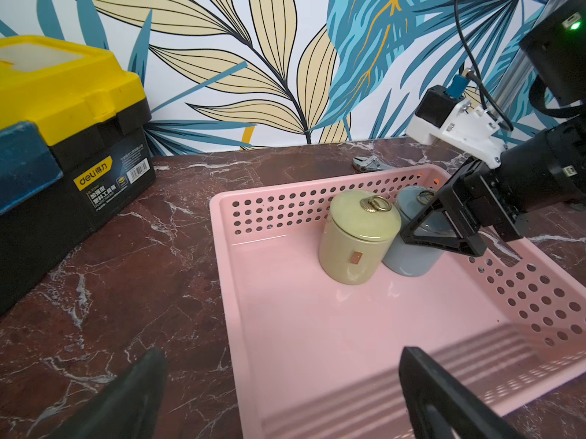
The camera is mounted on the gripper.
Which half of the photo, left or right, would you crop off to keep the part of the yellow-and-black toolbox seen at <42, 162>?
right

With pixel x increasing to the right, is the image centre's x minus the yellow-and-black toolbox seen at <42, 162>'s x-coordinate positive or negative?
positive

